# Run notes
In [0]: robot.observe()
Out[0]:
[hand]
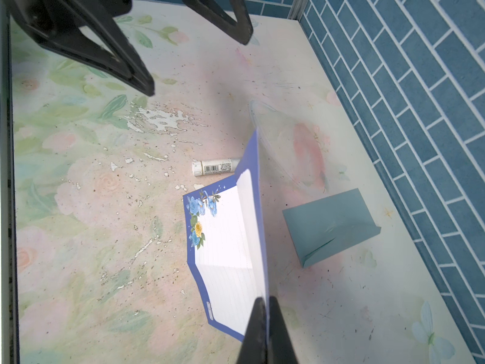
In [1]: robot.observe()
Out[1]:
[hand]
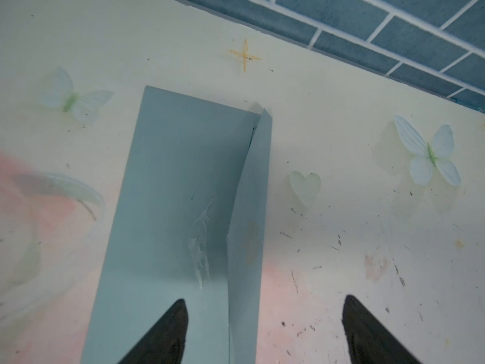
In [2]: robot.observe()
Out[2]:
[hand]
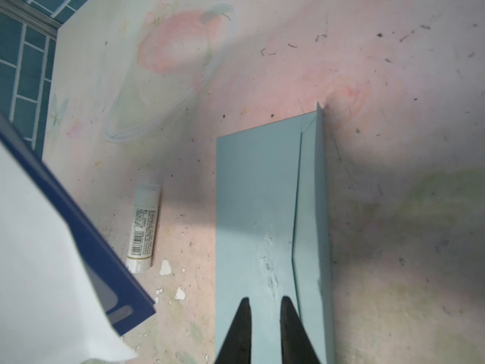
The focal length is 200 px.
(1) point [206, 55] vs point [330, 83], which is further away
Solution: point [206, 55]
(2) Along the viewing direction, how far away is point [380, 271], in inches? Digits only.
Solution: 4.9
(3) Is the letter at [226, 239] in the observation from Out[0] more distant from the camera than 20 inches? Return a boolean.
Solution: False
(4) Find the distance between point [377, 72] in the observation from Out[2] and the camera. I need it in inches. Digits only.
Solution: 5.6
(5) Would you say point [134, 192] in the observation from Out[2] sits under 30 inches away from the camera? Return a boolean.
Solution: True
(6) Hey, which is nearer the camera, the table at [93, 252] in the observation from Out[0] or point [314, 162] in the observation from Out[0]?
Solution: table at [93, 252] in the observation from Out[0]
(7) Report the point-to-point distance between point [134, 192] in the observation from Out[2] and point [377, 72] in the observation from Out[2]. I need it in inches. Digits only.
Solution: 12.1
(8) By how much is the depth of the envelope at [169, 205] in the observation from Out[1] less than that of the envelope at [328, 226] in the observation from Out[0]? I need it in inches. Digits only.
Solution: 10.2
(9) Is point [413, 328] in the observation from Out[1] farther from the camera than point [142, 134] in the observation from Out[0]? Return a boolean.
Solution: False
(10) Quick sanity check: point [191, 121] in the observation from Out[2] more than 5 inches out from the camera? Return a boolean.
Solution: True
